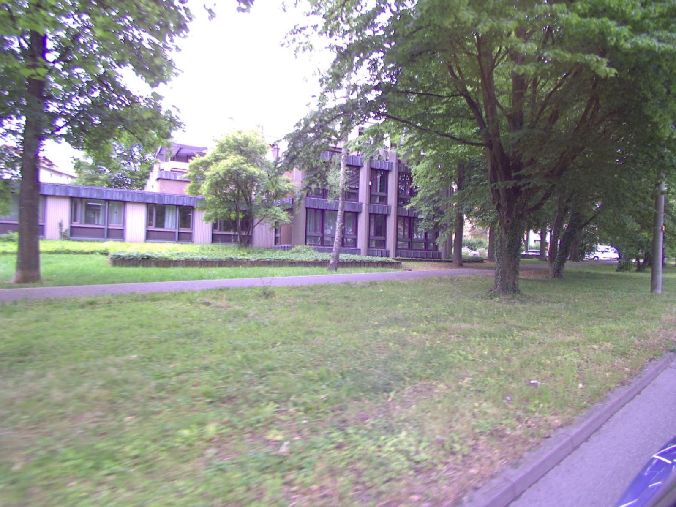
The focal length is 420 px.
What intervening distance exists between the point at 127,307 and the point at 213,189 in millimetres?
16346

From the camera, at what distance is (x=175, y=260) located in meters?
19.2

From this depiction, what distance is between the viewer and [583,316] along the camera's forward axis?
8.90 m

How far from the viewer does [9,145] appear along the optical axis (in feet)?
43.3

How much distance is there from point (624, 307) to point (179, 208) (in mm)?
26009

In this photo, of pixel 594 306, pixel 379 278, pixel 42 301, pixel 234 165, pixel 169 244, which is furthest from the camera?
pixel 169 244

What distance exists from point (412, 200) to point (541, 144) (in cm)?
1681

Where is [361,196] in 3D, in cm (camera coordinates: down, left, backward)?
(-391, -162, -2983)

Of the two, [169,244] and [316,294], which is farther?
[169,244]

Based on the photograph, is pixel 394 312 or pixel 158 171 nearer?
pixel 394 312

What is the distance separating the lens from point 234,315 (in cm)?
828

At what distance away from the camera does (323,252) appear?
28.3m

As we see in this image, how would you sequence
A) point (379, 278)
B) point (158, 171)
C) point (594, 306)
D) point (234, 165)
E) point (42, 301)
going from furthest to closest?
point (158, 171) > point (234, 165) > point (379, 278) > point (594, 306) > point (42, 301)

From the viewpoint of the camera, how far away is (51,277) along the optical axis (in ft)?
45.1

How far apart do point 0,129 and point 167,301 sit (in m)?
9.64

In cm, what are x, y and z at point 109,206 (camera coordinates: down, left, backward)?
(-290, 1479, -2679)

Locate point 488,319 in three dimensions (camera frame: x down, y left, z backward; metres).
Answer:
(1.28, -3.04, -8.58)

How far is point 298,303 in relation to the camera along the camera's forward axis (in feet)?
33.9

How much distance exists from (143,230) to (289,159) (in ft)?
68.1

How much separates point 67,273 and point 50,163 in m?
5.30

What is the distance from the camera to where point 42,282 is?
12809 mm

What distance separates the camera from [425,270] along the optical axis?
21.6m

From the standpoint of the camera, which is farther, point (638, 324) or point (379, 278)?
point (379, 278)
